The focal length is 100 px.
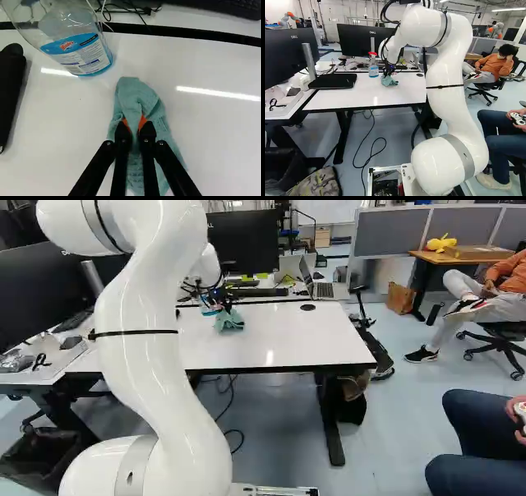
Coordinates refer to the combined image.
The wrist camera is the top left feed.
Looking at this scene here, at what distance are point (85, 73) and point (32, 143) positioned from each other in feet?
0.710

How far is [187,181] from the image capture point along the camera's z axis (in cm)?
8.3

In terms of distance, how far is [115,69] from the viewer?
0.258 meters

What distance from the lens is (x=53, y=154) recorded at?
0.227 m

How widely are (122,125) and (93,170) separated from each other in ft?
0.178

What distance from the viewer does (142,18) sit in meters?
0.271

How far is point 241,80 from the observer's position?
0.244 metres

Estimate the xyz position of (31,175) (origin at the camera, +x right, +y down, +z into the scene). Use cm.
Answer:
(-24.4, 17.3, 21.8)

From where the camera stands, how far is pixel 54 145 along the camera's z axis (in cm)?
23.1

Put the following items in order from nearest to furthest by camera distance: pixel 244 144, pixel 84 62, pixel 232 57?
pixel 84 62
pixel 244 144
pixel 232 57

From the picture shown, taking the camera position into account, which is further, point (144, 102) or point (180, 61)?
point (180, 61)

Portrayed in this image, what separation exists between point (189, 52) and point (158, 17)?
133 millimetres

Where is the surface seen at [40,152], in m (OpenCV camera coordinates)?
(-0.226, 0.122, 0.227)

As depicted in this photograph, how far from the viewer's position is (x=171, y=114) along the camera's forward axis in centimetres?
23.5

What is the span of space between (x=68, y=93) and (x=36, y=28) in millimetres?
157

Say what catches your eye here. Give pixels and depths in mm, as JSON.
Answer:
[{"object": "nearby spray bottle", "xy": [83, 53], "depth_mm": 173}, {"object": "green towel", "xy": [137, 90], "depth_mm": 156}]

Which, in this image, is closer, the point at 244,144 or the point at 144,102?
the point at 144,102

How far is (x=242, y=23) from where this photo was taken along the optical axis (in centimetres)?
26.5
